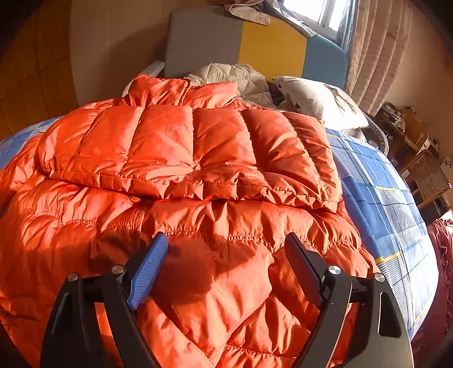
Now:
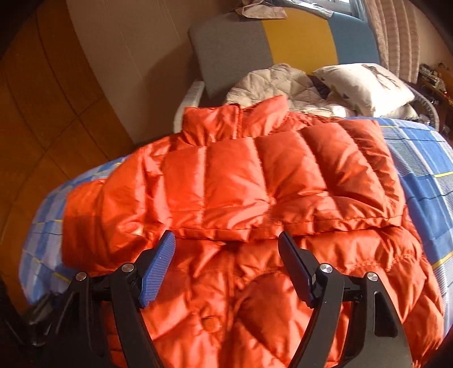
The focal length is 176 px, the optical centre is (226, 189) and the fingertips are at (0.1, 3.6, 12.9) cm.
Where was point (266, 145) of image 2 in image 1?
[204, 116]
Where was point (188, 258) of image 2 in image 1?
[99, 210]
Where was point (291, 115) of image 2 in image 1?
[237, 101]
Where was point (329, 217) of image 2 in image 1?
[256, 183]
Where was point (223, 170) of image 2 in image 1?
[155, 129]
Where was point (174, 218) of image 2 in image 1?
[94, 164]
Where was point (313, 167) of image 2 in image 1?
[247, 142]
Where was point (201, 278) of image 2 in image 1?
[107, 232]
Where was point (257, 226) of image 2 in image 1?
[177, 182]
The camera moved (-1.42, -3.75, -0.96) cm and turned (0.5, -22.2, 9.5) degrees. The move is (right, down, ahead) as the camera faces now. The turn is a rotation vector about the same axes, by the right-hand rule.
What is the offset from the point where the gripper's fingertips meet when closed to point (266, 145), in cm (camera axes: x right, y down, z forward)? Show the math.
Same point in image 1: (204, 116)
Lens distortion: too large to triangulate
Estimated depth ≈ 22.0 cm
Right of the camera ≈ 5.3 cm
Down from the camera ≈ -5.7 cm
Offset = (right, down, depth) - fingertips = (5.3, -5.7, 22.0) - (0.1, 3.6, 12.9) = (5.2, -9.3, 9.1) cm
Between the fingers? no
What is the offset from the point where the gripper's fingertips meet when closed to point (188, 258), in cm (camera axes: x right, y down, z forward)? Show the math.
Same point in image 1: (99, 210)
Lens distortion: large, but it mostly cancels out here
Without the rotation = (99, 210) rotated by (-0.5, 22.2, -9.5) degrees = (187, 220)
Shift in y = 220 - 258 = -38 px
Pixels from centre = 220 - 189 = 31 px
Depth = (focal length × move down - pixels from centre × move ahead) / shift = (176 × (-3.75) - 31 × (-0.96)) / (-38) = (-660 - (-29.76)) / (-38) = -630.24 / (-38) = 16.6 cm
Right of the camera ≈ -3.9 cm
Down from the camera ≈ 7.0 cm
Offset = (right, down, depth) - fingertips = (-3.9, 7.0, 16.6) - (0.1, 3.6, 12.9) = (-4.0, 3.4, 3.7) cm
Between the fingers? no
